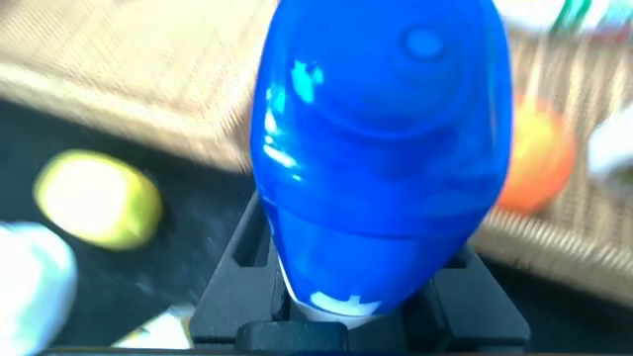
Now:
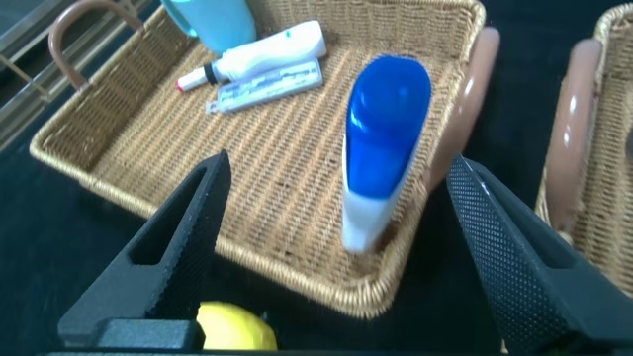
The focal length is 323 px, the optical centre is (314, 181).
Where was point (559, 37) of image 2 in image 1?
out of view
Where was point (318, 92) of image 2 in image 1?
out of view
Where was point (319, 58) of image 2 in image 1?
out of view
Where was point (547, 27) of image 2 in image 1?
out of view
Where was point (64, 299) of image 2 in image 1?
out of view
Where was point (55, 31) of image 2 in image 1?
out of view
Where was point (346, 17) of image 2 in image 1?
out of view
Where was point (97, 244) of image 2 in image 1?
out of view
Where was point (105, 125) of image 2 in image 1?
out of view
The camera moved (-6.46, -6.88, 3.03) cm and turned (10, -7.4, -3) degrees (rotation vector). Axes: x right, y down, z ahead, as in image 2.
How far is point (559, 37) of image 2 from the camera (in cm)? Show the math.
Same point in image 1: out of view, so can't triangulate
Depth ≈ 34.1 cm
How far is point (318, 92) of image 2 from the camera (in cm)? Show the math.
Same point in image 1: out of view, so can't triangulate
Depth ≈ 36.8 cm
